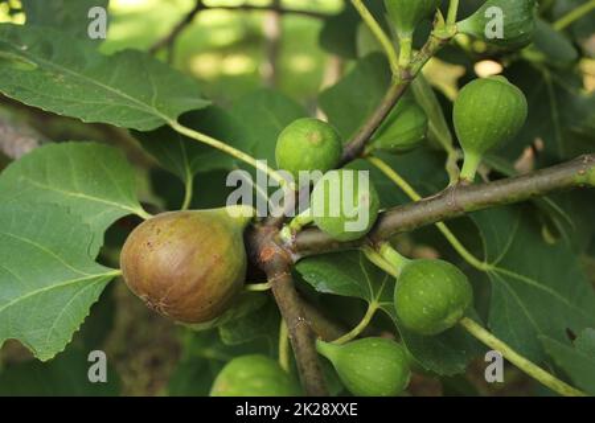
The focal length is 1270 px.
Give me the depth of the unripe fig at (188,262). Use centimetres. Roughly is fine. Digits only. 44
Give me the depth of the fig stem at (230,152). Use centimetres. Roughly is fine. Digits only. 50
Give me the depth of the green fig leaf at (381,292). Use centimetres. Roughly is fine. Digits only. 48
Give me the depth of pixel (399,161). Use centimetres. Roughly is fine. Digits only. 57
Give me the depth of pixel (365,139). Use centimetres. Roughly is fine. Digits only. 49
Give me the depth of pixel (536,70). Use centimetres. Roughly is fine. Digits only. 65
